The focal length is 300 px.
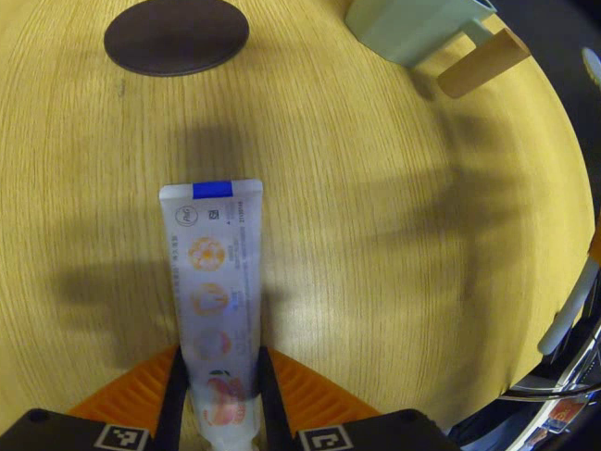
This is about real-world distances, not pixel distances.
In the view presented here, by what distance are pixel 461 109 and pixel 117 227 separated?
26.6 cm

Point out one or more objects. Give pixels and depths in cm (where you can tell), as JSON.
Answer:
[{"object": "white toothpaste tube", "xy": [214, 275], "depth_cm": 10.7}, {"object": "wooden handle", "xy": [482, 61]}, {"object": "dark round coaster", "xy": [176, 34], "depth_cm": 13.7}]

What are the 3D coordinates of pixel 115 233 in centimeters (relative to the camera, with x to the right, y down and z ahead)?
(-9.0, 0.5, 12.5)

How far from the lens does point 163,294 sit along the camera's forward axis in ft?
0.43

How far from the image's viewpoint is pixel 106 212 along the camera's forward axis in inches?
4.88

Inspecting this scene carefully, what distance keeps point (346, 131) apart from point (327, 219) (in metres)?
0.06

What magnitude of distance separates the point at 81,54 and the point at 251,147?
137 millimetres

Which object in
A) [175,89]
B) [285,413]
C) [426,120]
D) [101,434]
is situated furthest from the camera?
[426,120]

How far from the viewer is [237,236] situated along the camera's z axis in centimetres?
10.8

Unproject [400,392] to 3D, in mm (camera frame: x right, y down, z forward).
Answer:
(83, 134, 177)

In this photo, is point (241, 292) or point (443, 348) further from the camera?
point (443, 348)

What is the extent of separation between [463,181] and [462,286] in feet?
0.27

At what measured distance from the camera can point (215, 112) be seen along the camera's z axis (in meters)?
0.14

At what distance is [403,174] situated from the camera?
0.18m

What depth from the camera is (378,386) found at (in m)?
0.17

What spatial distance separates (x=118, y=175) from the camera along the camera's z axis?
0.13m

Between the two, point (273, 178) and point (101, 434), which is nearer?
point (101, 434)

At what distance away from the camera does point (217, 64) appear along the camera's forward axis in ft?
0.47
